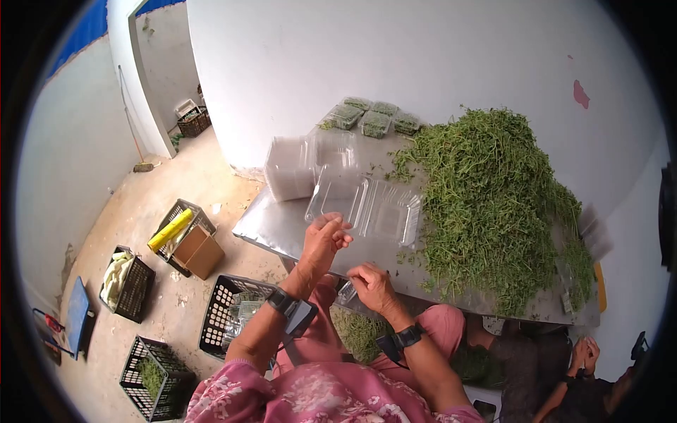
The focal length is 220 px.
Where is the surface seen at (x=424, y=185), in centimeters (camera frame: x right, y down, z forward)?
(25.1, -10.6, 66.6)

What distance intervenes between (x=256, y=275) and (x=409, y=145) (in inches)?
46.40

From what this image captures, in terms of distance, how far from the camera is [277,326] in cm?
33.1

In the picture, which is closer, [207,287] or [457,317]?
[457,317]

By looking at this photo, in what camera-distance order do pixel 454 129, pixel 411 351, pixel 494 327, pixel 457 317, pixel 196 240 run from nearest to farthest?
pixel 411 351
pixel 457 317
pixel 454 129
pixel 494 327
pixel 196 240

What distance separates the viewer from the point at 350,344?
1.044 meters

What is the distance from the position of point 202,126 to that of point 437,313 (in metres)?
3.178

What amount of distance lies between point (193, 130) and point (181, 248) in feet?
6.271

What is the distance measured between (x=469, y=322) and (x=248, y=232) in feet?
3.641

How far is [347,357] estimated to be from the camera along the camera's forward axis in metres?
0.452

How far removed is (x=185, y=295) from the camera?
3.751 feet

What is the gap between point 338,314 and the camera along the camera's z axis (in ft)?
3.779

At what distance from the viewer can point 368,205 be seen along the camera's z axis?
0.443 metres

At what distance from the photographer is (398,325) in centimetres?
38.2

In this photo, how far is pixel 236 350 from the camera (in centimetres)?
27.3

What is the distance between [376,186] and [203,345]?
3.655 feet

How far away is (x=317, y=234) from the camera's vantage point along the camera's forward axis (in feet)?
1.324

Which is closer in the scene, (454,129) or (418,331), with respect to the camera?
(418,331)

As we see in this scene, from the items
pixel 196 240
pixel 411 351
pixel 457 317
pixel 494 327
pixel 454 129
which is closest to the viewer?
pixel 411 351

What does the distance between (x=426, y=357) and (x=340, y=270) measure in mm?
274

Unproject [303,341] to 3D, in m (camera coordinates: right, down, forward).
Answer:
(-0.111, 0.319, 0.489)

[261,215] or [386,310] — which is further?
[261,215]

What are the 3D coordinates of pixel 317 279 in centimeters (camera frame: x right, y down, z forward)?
(-5.4, 11.3, 38.8)
